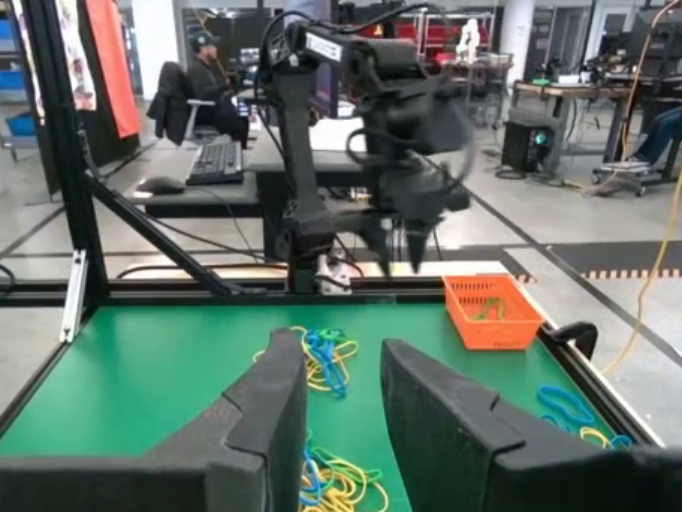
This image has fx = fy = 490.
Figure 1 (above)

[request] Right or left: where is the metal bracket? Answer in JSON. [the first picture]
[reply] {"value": "left"}
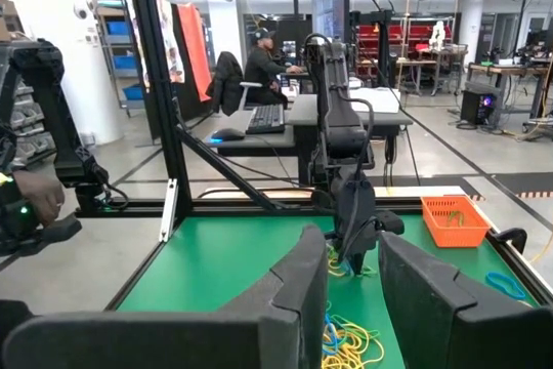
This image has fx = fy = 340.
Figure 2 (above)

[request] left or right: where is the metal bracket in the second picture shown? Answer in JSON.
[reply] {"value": "left"}
